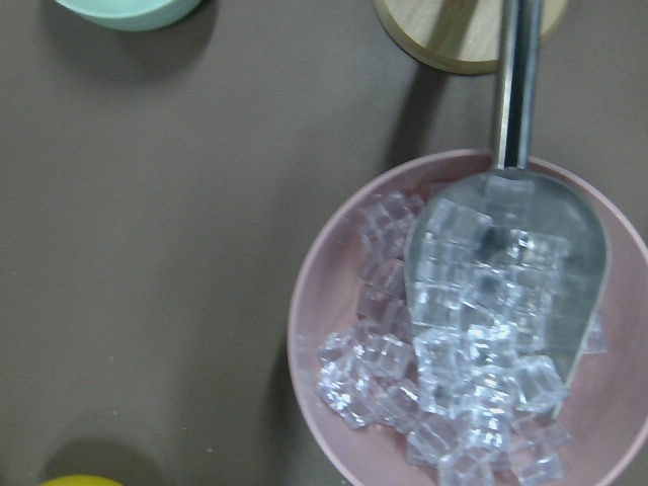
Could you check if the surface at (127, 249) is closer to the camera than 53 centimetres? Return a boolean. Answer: true
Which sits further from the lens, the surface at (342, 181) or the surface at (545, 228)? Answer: the surface at (342, 181)
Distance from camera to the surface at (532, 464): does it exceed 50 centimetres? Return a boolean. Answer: false
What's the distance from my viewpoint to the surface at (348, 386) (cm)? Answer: 27.0 centimetres
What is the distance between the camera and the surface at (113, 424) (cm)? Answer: 33.4 centimetres
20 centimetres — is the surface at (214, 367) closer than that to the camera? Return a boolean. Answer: false
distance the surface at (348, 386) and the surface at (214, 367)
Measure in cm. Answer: 11.5 centimetres
